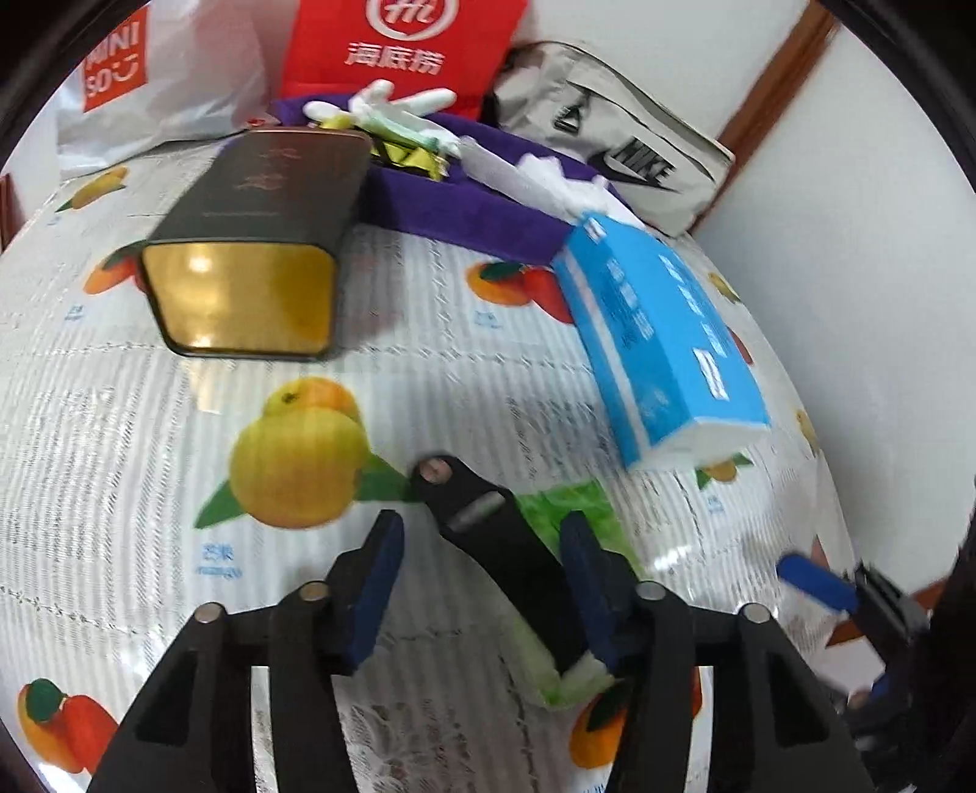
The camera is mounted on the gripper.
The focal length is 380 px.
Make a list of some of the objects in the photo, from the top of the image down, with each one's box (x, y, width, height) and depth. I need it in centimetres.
1. white tissue: [459, 136, 186, 93]; 24.5 cm
2. blue box: [553, 214, 216, 255]; 14.6 cm

